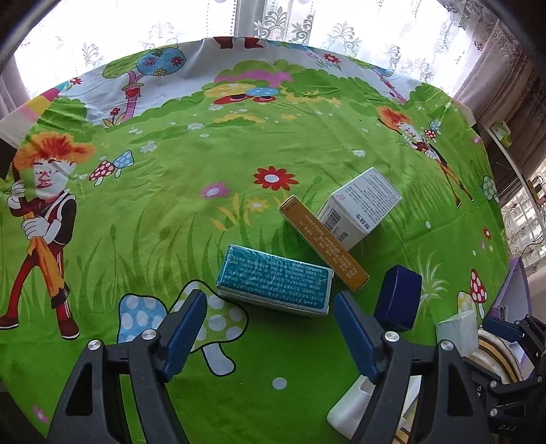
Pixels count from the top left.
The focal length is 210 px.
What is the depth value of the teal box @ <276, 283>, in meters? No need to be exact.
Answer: It's roughly 0.12 m from the lens.
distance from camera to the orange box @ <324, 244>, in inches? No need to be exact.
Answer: 5 in from the camera.
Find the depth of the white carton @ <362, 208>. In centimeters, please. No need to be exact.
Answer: The white carton @ <362, 208> sits about 14 cm away.
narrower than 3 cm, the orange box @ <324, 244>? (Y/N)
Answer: Y
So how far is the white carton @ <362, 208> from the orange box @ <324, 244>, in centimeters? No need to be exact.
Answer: The distance is about 4 cm.
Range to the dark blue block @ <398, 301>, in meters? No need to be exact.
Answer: 0.13 m, roughly.
